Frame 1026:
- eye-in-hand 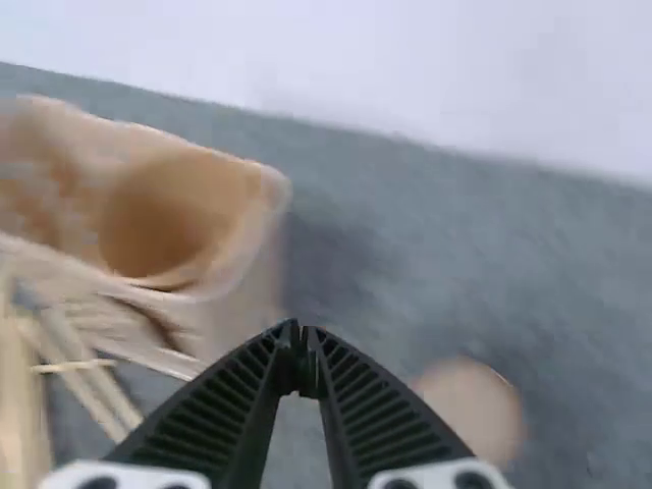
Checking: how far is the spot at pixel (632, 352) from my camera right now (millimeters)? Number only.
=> 326
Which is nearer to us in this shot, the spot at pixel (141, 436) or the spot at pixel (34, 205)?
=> spot at pixel (141, 436)
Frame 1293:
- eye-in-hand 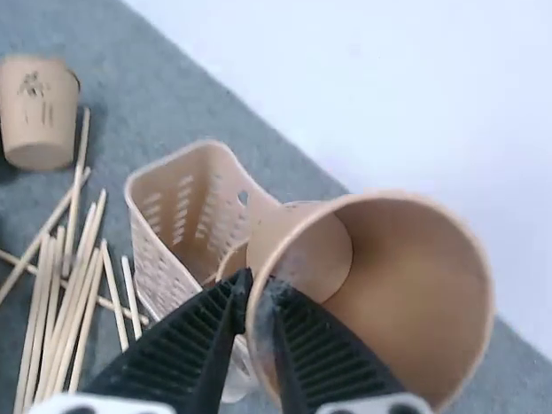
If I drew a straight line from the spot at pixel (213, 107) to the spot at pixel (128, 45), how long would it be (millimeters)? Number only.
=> 150
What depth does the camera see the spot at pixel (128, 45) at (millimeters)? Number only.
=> 565
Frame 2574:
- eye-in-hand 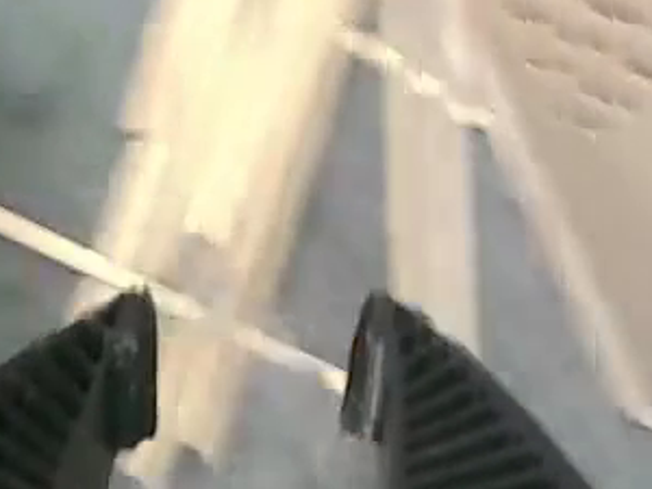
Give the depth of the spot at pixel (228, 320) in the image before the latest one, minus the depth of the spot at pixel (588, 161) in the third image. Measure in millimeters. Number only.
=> -158
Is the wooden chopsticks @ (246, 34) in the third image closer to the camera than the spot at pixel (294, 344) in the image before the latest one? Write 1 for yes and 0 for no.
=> 0
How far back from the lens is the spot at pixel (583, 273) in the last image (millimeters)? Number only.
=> 280
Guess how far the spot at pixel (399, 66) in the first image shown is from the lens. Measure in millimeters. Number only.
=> 444
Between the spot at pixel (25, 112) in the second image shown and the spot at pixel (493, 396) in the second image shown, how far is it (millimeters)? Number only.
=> 584
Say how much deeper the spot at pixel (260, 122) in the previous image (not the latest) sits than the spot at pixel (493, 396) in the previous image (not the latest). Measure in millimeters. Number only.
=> 123
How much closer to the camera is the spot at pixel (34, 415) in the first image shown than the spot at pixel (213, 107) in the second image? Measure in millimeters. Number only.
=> 252
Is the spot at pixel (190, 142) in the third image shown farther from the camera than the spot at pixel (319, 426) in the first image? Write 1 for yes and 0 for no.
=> 0
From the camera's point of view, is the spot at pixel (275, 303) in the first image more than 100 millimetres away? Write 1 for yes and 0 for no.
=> 1
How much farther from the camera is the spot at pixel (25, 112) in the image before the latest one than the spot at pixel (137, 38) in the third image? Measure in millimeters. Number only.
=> 151
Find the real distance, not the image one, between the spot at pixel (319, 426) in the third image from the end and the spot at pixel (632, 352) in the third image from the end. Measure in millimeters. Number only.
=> 226
